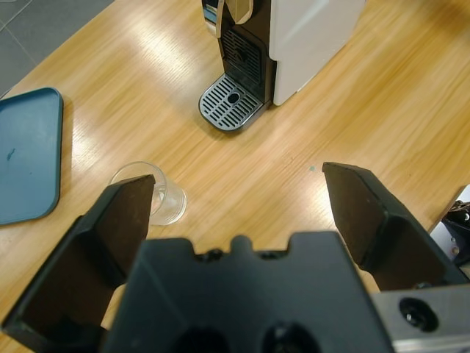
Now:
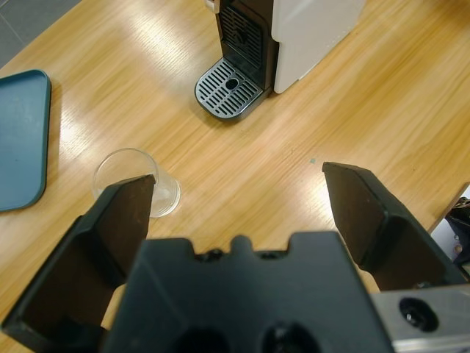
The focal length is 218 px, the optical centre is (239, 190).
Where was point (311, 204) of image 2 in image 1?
[312, 209]
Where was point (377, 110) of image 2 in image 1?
[372, 119]
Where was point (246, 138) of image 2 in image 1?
[248, 148]
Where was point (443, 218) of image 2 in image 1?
[439, 222]
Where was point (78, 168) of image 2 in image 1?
[90, 180]
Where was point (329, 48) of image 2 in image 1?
[325, 61]
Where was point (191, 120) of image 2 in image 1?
[195, 133]
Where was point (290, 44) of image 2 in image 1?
[287, 61]
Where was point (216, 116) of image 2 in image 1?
[219, 128]
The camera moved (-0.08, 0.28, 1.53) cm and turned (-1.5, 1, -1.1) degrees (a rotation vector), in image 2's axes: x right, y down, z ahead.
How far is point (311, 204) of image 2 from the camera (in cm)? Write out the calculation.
In image 1: (312, 209)
Lens distortion: small
Without the rotation = (312, 209) rotated by (1.5, -1, 1.1) degrees = (307, 205)
Shift in x = 307 - 311 = -4 px, too small to triangulate
Depth ≈ 29.7 cm
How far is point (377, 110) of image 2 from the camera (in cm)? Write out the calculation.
In image 1: (372, 119)
Lens distortion: small
Without the rotation = (372, 119) rotated by (1.5, -1, 1.1) degrees = (369, 116)
Shift in x = 369 - 377 = -8 px, too small to triangulate
Depth ≈ 31.7 cm
